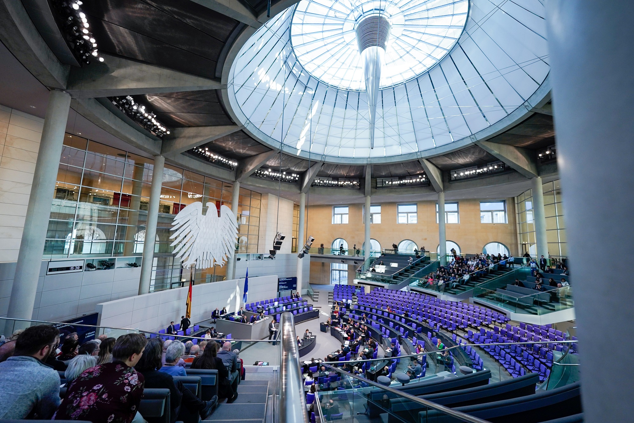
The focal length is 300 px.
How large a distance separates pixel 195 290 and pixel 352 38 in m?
17.7

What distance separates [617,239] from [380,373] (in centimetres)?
1012

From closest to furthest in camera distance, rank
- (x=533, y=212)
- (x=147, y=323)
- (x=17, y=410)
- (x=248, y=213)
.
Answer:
(x=17, y=410) → (x=147, y=323) → (x=533, y=212) → (x=248, y=213)

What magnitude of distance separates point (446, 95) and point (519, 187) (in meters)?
10.1

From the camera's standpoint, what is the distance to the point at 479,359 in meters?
8.84

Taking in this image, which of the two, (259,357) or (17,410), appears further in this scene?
(259,357)

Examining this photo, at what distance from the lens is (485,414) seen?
2930 millimetres

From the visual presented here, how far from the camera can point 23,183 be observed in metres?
11.0

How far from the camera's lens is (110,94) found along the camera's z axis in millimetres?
10078

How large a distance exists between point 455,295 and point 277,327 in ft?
35.6

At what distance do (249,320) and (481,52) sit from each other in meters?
19.3

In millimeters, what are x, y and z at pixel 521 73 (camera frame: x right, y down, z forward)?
(9927, -6679, 14359)

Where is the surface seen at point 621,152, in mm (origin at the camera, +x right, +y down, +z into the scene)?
(458, -89, 445)

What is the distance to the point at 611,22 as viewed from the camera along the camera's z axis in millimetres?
518

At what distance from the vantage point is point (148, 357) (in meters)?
3.13

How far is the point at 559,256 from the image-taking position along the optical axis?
1948 centimetres

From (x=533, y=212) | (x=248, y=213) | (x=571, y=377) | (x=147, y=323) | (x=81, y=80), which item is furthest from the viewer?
(x=248, y=213)

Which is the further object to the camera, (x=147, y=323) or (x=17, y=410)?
(x=147, y=323)

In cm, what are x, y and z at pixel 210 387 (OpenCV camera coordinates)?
(-152, 253, 426)

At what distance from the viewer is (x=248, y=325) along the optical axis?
15836 millimetres

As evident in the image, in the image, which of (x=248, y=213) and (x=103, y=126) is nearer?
(x=103, y=126)

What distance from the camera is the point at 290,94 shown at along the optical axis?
60.4 ft

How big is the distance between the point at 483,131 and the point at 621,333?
20.1m
